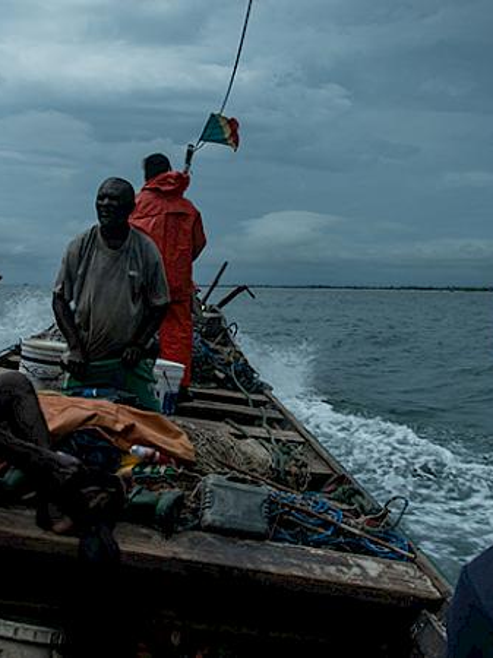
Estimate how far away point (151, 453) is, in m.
3.717
